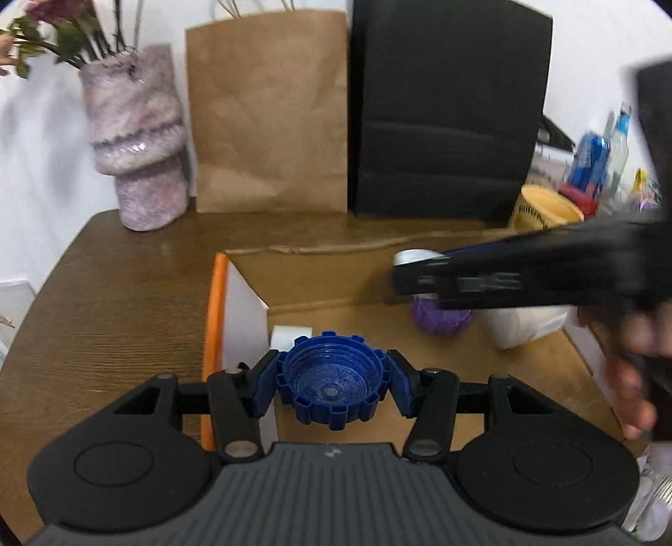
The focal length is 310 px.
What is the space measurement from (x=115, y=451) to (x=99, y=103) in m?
0.363

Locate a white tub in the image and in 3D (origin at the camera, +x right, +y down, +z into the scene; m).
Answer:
(521, 326), at (0.153, 0.038, 0.224)

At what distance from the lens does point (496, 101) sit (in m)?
0.304

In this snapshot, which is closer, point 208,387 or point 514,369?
point 208,387

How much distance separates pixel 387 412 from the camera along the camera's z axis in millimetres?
204

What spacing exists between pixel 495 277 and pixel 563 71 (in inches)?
22.68

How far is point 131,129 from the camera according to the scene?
0.264 metres

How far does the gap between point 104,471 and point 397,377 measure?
10.4 centimetres

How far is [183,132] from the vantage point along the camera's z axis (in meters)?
0.331

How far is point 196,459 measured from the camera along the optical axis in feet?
0.172

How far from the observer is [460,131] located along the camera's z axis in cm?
33.1

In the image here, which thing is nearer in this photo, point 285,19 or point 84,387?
point 84,387

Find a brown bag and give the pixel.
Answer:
(268,114)

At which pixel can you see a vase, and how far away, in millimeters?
[138, 143], 280 millimeters

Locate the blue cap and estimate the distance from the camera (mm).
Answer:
[331, 384], 137 mm

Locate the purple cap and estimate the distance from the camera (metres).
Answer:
[439,320], 0.246 metres

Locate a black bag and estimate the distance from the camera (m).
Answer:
(445, 114), 0.317 m

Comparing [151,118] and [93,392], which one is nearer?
[93,392]

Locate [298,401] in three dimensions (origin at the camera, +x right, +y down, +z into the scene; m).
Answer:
(-0.015, 0.049, 0.121)

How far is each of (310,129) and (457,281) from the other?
30.5cm

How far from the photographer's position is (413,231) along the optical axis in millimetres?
384

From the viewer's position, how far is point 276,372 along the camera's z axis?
5.16 inches

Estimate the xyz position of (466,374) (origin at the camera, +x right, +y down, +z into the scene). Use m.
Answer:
(0.105, 0.075, 0.226)
